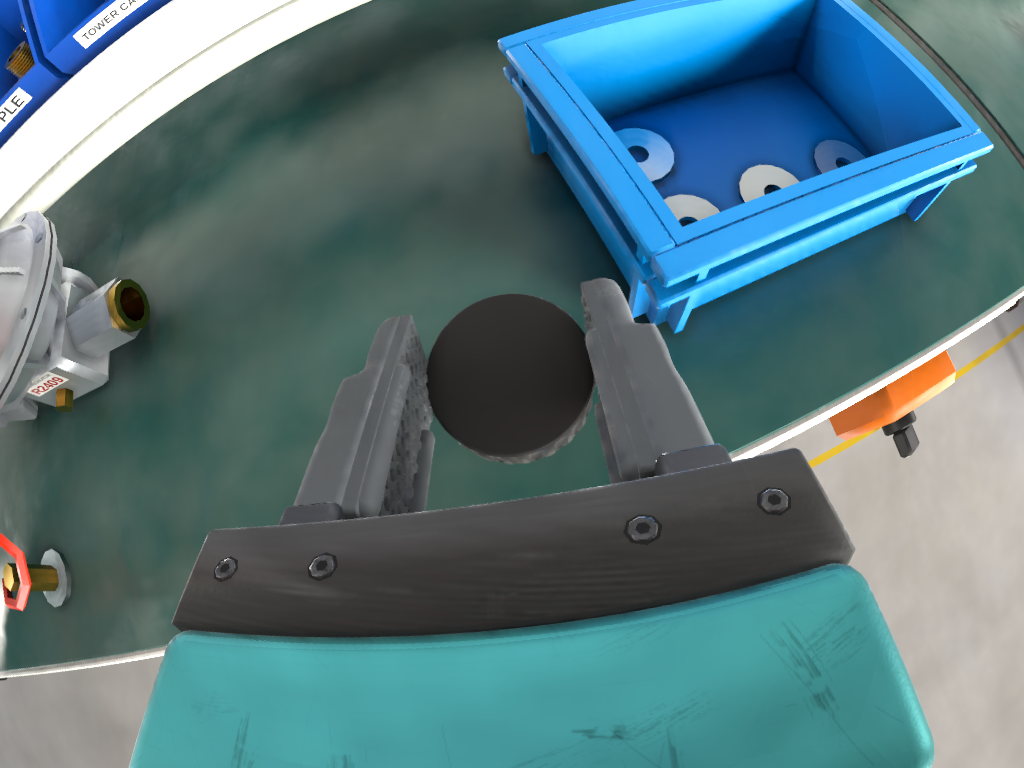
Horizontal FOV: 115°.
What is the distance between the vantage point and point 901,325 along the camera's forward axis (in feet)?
0.66

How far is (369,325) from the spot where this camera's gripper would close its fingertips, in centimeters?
10.9

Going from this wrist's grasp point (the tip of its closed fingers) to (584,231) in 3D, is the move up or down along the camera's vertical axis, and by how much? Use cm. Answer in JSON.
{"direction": "up", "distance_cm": 5.9}

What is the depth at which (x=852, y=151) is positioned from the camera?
8.66 inches

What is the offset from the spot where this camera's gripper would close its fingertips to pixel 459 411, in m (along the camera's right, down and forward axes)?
(-0.013, 0.022, -0.007)

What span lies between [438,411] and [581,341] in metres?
0.05

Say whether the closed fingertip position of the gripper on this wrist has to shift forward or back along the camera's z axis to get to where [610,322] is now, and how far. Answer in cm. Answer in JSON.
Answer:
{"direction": "back", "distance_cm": 3.3}

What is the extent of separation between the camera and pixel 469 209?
24.8cm

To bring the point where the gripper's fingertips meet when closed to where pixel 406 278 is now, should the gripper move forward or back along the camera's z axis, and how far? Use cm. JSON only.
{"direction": "forward", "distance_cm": 8.9}

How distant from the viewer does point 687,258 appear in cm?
14.9

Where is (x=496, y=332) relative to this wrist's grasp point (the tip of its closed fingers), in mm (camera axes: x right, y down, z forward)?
(-2, -1, -2)

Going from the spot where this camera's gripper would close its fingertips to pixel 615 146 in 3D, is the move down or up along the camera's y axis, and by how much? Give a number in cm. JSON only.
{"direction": "up", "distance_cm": 7.0}

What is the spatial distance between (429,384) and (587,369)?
4.7 centimetres

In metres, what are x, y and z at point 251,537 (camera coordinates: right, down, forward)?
(-0.041, 0.024, 0.071)

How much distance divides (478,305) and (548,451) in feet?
0.16

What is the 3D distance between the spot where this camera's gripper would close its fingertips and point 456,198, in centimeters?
13.1

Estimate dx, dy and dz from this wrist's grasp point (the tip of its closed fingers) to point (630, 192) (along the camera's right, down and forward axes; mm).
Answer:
(42, -50, 6)

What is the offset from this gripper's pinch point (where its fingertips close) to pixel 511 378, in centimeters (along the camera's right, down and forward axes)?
(0.2, 1.2, -0.6)

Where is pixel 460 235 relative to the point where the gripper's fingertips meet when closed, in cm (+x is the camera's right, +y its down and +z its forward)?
(-2.3, -5.9, 9.1)

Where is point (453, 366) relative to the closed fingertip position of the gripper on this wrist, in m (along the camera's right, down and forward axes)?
(-0.015, 0.009, -0.003)
